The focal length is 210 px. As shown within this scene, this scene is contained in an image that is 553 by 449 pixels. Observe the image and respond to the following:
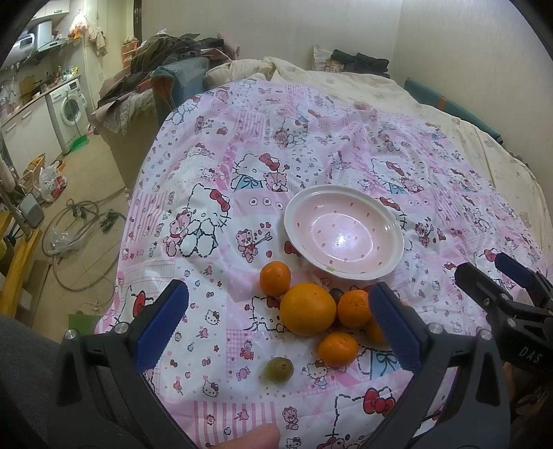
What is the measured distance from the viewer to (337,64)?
3.984ft

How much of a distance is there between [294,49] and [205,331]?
1768 millimetres

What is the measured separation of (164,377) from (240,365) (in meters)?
0.084

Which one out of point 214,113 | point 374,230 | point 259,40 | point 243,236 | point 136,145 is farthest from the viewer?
point 259,40

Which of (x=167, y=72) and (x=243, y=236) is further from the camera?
(x=167, y=72)

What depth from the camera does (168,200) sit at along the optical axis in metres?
0.339

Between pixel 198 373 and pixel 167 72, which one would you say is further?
pixel 167 72

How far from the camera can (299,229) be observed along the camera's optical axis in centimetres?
33.1

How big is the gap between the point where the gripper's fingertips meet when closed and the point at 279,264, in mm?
122

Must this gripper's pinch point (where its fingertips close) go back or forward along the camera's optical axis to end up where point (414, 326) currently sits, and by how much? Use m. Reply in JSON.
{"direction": "back", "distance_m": 0.068}

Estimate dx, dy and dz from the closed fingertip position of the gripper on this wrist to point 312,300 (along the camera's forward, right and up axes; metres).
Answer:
(0.084, 0.038, -0.049)

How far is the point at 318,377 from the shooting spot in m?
0.183

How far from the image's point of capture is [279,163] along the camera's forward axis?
1.440 ft

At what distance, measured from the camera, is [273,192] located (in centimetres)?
37.4

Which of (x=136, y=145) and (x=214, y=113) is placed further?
(x=136, y=145)

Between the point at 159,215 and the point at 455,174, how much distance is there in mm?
819

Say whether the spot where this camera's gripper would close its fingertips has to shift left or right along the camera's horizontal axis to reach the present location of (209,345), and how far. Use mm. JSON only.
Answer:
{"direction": "left", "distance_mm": 72}

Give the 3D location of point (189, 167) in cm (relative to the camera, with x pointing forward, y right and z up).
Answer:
(37.6, -17.0, 10.5)

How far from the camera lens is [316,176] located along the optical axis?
0.406 m

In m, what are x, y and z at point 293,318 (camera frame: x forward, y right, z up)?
(0.208, 0.016, -0.102)

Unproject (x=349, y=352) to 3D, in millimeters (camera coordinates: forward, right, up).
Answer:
(184, 76, -137)

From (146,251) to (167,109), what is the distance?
37.3 cm

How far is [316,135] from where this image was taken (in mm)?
546

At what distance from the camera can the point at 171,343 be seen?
18.1 centimetres

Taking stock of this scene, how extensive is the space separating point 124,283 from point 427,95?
1.749 metres

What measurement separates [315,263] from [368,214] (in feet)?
0.565

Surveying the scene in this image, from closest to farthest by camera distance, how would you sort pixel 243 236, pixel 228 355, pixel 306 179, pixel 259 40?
pixel 228 355
pixel 243 236
pixel 306 179
pixel 259 40
